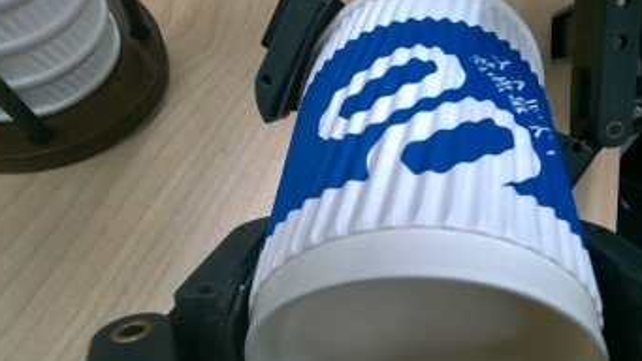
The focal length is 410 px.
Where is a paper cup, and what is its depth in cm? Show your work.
Position in the image: (424, 343)
Opposite edges: (272, 219), (577, 219)
Apparent size = 577 − 272 = 305 px
Real size ≈ 4.9 cm
Distance = focal length × real size ÷ apparent size = 410 × 4.9 ÷ 305 = 6.6 cm
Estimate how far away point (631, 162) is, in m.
0.47
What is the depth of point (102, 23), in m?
0.16
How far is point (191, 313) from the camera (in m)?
0.07
